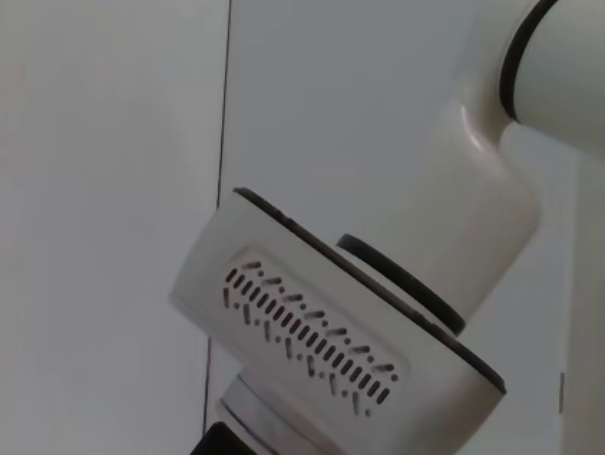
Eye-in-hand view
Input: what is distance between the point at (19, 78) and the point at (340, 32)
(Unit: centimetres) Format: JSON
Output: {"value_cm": 42.6}
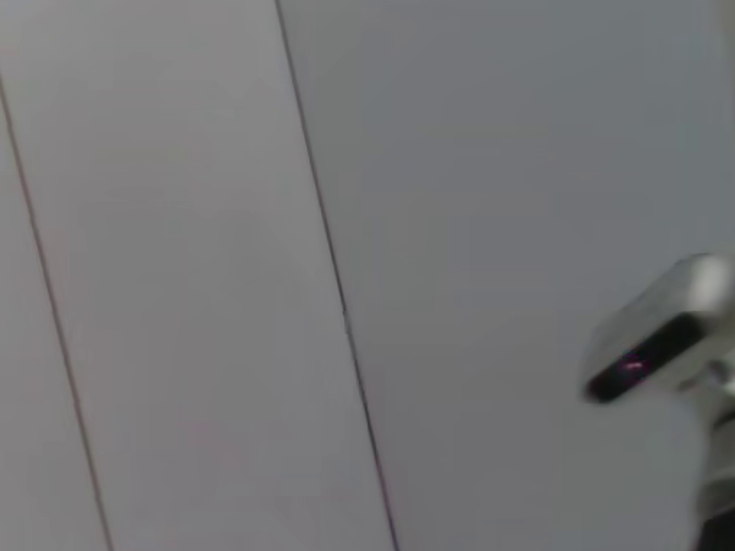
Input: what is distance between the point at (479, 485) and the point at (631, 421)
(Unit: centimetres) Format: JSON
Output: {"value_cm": 17.0}
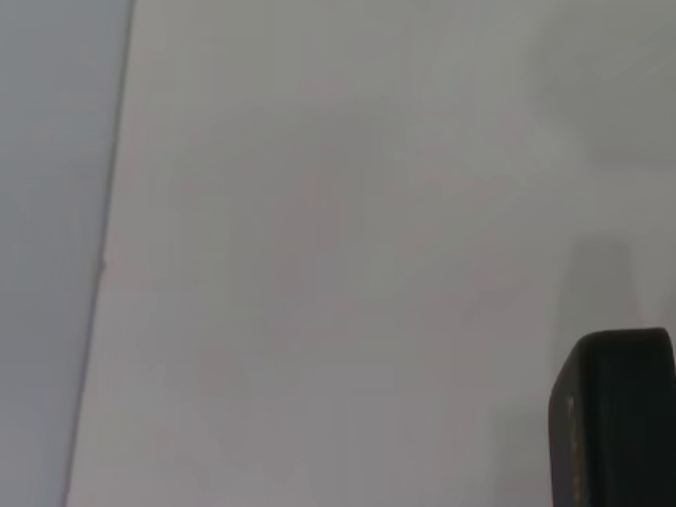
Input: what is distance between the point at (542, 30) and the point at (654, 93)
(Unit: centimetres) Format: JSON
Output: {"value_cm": 5.2}
